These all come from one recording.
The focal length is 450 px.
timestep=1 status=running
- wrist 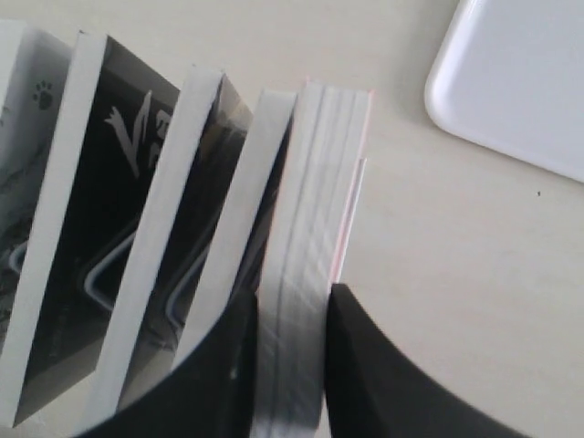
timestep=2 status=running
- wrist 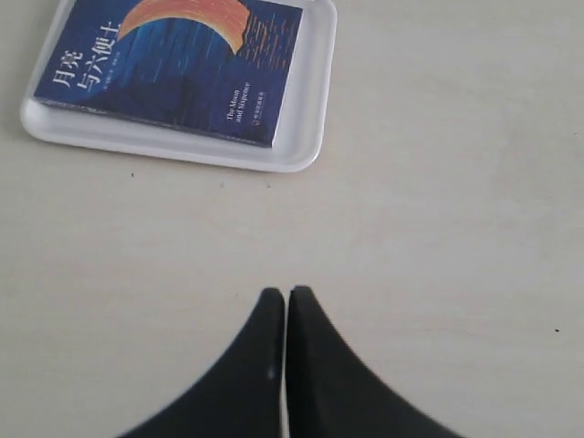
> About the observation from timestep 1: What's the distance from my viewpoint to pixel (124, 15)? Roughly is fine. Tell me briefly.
Approximately 39 centimeters.
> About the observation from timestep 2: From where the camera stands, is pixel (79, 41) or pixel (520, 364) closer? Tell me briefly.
Pixel (520, 364) is closer to the camera.
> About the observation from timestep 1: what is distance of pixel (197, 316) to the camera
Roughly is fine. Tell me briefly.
Roughly 15 centimeters.
